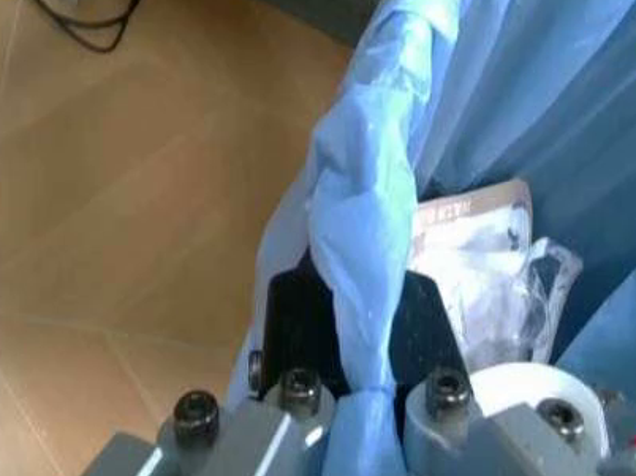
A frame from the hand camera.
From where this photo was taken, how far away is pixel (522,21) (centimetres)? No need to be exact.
The depth is 19 centimetres.
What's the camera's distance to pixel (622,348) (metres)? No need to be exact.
The depth is 0.22 metres.
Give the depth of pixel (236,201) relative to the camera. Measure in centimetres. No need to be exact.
About 94 centimetres.
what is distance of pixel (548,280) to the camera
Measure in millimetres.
About 235 millimetres.
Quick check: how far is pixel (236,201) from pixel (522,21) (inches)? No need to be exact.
31 inches
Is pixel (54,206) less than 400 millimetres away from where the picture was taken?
nope
